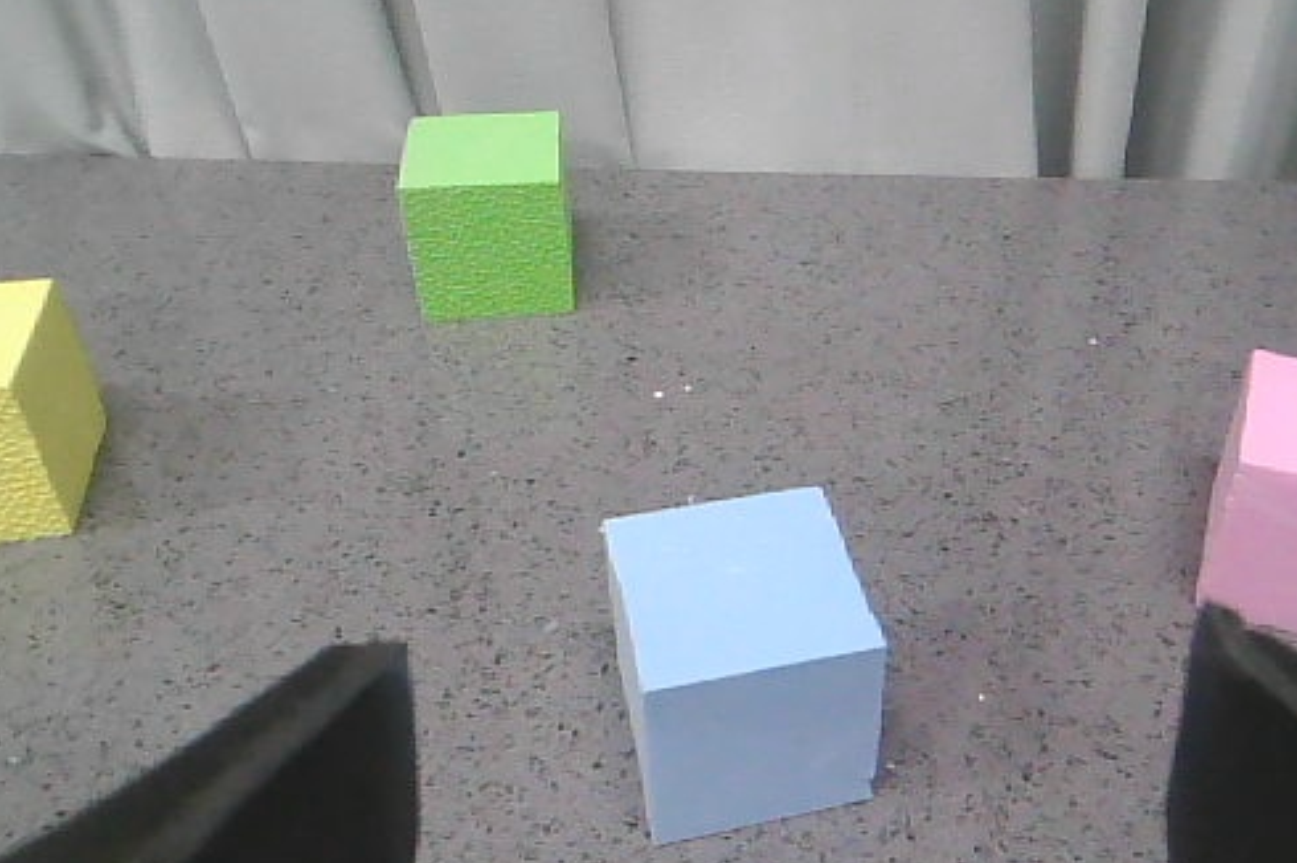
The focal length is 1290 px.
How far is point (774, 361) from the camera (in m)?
0.504
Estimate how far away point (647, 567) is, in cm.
32.7
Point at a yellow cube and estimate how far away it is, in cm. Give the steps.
Position in the image: (22, 398)
Endpoints: (23, 281), (23, 538)
Size in pixels = 538 - 281 = 257 px
True size ≈ 8.3 cm
Depth = focal length × true size / size in pixels = 1290 × 8.3 / 257 = 41.7 cm
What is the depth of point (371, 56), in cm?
59.5
